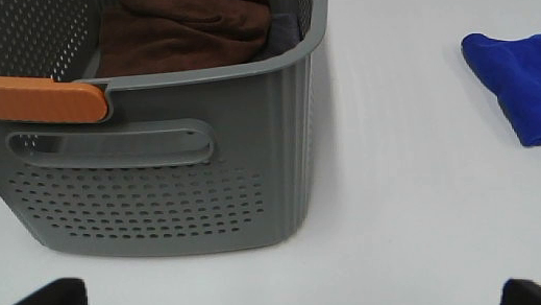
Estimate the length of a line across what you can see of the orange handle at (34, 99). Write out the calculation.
Physical size: about 2.3 cm
Edges: (34, 121), (36, 77)
Size in the image = sqrt((36 - 34)^2 + (121 - 77)^2) = 44 px
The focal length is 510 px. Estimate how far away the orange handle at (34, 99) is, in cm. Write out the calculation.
Depth = focal length * physical size / size in the image = 510 * 2.3 / 44 = 26.7 cm
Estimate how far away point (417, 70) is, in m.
0.558
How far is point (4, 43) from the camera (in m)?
0.414
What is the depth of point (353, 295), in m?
0.390
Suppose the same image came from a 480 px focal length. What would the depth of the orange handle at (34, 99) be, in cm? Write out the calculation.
Depth = focal length * physical size / size in the image = 480 * 2.3 / 44 = 25.1 cm
